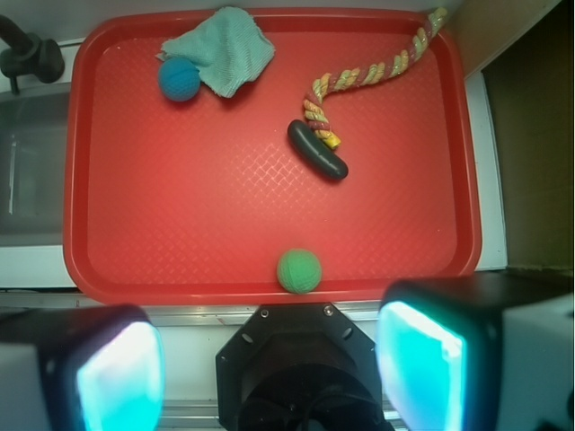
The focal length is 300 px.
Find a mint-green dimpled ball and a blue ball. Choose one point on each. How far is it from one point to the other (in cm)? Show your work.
Mint-green dimpled ball: pixel (298, 270), depth ≈ 25.2 cm
Blue ball: pixel (178, 78), depth ≈ 26.4 cm
Difference across the image ≈ 20.3 cm
Depth difference = 26.4 - 25.2 = 1.2 cm
Distance = √(difference across the image² + depth difference²) = √(20.3² + 1.2²) = 20.3 cm
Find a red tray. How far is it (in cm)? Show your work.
Location: (181, 225)
Opposite edges: (67, 158), (472, 154)
Size in pixels = √((472 - 67)² + (158 - 154)²) = 405 px
Actual size ≈ 40.3 cm
Depth = focal length · actual size / size in pixels = 300 · 40.3 / 405 = 29.9 cm
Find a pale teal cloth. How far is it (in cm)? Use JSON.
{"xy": [225, 49], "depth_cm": 27.8}
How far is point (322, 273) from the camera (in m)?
0.287
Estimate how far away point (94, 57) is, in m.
0.298
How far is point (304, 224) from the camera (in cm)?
29.1
